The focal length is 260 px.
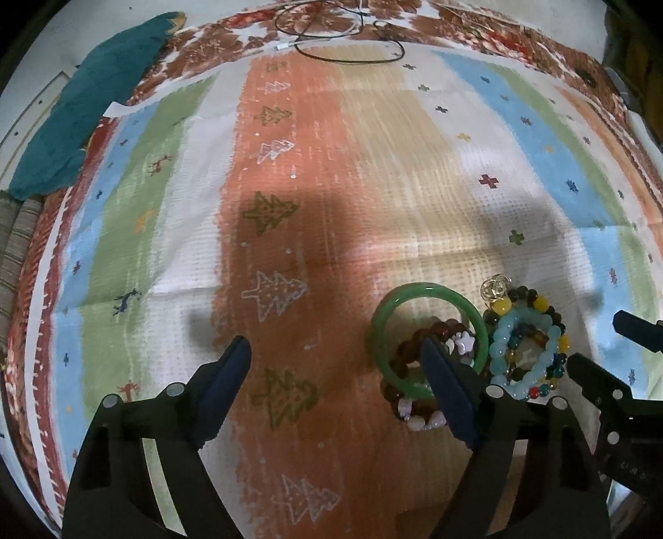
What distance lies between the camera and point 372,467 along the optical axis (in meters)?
0.118

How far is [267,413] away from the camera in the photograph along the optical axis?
13.2cm

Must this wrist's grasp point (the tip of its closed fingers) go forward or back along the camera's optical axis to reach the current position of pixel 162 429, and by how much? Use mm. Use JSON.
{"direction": "back", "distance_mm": 82}

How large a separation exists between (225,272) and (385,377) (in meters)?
0.126

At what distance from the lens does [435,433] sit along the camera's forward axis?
12.6 cm

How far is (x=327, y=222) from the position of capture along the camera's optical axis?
7.09 inches

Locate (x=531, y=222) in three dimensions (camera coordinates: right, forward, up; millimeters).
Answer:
(170, 171, 45)

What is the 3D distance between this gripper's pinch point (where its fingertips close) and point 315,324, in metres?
0.027

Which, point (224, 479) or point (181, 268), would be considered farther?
point (181, 268)

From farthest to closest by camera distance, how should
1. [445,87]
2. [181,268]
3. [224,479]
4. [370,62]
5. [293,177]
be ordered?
[370,62] → [445,87] → [293,177] → [181,268] → [224,479]

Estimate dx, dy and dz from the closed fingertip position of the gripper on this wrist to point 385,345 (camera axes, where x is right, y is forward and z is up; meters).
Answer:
(0.030, 0.017, -0.009)

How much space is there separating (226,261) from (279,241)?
0.041 m

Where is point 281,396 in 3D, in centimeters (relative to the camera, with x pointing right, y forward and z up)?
(-3.2, 13.7, -7.3)

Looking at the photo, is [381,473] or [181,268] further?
[181,268]

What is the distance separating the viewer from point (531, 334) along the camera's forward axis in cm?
14.2

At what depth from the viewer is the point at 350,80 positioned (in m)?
0.253

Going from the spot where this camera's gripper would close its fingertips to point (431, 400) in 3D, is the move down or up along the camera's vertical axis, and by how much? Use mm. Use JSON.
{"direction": "down", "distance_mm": 37}

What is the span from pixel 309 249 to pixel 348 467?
0.144 meters

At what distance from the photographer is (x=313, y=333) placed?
0.152 meters

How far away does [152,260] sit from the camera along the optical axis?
0.176 meters

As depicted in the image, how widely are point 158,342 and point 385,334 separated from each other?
162mm

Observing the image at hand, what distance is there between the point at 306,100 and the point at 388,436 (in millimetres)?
318

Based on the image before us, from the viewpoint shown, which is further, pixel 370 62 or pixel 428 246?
pixel 370 62

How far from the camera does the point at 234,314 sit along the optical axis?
0.156 metres

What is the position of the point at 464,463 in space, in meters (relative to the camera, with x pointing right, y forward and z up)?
(0.084, 0.116, -0.124)

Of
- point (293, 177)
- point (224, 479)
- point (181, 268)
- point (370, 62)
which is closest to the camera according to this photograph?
point (224, 479)

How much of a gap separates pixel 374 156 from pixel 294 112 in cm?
11.0
